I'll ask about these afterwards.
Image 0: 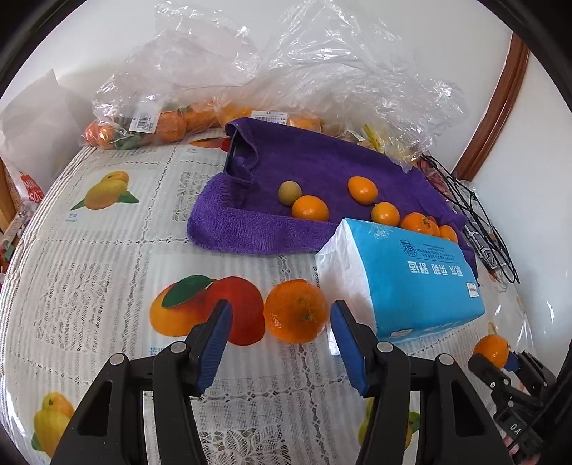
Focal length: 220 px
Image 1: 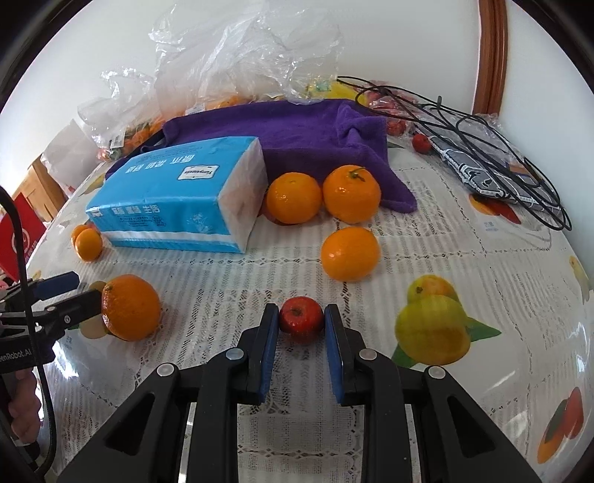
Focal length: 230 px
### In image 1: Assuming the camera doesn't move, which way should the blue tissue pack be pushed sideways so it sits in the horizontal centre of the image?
Right.

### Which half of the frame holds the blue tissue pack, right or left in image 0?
Right.

